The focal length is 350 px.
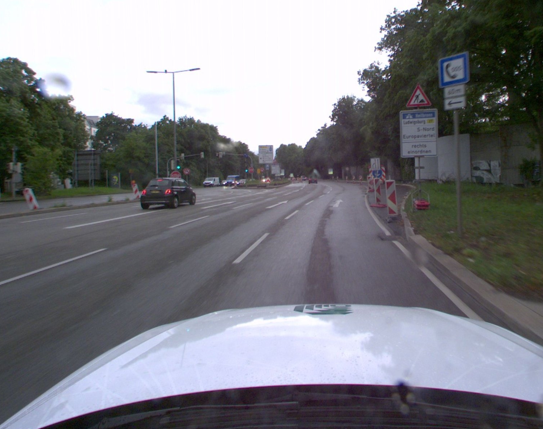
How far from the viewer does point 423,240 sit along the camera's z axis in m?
6.75

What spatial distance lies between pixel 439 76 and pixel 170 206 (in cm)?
1329

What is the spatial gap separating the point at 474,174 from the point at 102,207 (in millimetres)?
25920

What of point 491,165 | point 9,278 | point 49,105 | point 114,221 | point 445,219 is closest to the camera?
point 9,278

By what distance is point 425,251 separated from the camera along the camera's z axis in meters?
6.13

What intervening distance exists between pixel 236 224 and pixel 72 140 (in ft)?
205

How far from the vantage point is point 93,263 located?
6.68 m

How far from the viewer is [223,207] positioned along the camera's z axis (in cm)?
1685

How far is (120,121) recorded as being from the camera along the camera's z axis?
81100mm

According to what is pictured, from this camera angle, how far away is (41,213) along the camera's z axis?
16443mm

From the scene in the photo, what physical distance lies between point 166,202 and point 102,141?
73.1 meters

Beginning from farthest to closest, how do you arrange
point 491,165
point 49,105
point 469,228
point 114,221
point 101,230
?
point 49,105 → point 491,165 → point 114,221 → point 101,230 → point 469,228

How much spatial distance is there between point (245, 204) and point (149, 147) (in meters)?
57.4

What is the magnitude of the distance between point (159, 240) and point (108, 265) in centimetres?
230

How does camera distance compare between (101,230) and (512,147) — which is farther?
(512,147)

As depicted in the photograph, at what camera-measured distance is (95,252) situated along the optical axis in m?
7.63

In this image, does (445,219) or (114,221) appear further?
(114,221)

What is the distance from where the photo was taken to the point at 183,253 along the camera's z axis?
7.19 m

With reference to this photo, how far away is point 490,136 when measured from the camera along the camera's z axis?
24951 millimetres

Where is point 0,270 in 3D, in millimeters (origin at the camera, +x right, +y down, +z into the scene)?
(-4302, 839, 6489)

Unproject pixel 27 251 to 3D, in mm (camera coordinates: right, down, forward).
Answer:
(-4903, 676, 8082)

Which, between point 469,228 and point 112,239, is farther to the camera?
point 112,239

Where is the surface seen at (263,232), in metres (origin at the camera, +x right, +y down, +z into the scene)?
(-0.15, 0.43, 9.12)
